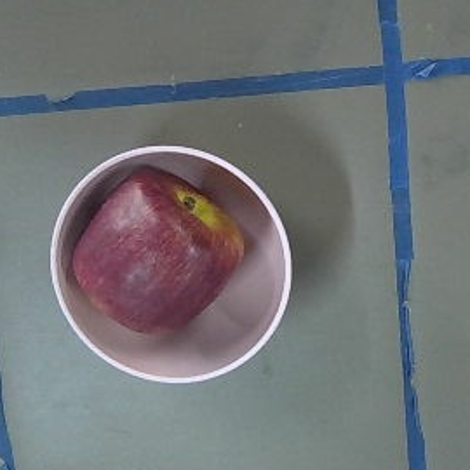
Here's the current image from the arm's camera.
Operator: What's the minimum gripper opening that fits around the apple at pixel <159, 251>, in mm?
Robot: 70mm
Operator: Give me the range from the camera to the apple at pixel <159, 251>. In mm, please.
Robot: 379mm
